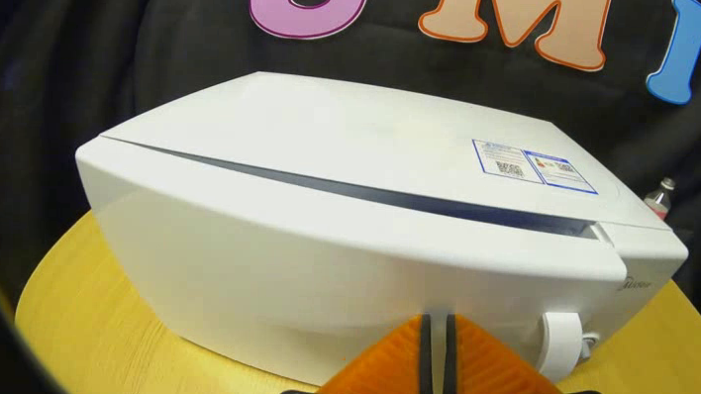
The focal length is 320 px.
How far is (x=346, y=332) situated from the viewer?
158 millimetres

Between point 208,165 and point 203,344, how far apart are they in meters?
0.202

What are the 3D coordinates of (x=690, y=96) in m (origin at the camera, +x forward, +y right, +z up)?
(0.321, 0.660, 0.236)

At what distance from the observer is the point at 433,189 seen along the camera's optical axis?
5.70 inches

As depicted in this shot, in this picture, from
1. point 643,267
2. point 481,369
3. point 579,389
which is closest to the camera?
point 481,369

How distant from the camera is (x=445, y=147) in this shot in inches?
7.60

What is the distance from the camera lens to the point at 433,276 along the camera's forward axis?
4.69 inches

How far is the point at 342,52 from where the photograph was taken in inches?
19.76

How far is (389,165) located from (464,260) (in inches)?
2.82

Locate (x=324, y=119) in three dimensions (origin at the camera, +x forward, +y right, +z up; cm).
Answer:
(21.7, -2.0, 6.1)

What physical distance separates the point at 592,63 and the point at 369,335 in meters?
0.563

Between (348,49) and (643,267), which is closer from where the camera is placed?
(643,267)

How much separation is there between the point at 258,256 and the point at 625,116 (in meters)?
0.638

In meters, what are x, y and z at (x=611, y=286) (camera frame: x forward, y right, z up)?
(0.103, 0.115, -0.050)

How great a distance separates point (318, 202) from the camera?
0.131 m

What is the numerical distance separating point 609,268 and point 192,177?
19.7 centimetres

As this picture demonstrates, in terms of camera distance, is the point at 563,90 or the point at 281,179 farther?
the point at 563,90

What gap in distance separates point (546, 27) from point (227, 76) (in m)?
0.611

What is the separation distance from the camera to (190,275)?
167 mm

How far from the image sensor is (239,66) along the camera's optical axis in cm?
57.2

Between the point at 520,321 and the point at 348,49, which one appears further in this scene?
the point at 348,49

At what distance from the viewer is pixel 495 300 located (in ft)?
0.395

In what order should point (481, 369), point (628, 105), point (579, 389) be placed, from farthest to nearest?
point (628, 105), point (579, 389), point (481, 369)
